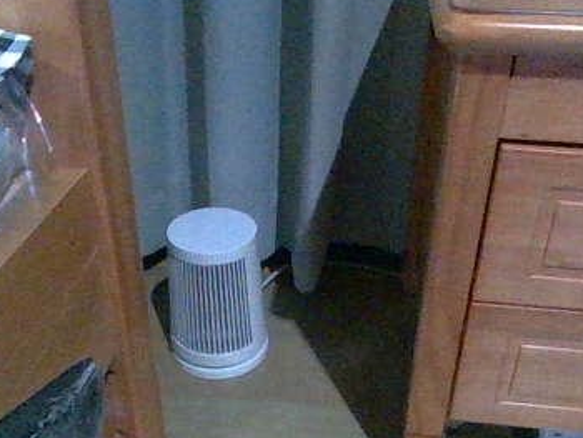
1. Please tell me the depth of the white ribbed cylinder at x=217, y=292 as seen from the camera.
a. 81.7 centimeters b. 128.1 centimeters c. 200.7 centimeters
a.
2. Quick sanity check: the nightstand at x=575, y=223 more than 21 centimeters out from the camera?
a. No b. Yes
b.
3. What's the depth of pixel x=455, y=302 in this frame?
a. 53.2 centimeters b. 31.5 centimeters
a.
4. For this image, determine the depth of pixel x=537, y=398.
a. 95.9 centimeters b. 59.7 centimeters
b.
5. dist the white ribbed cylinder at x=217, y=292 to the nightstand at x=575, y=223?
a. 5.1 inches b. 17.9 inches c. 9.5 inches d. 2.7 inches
b.
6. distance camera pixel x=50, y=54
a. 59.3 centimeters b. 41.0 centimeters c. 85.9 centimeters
b.
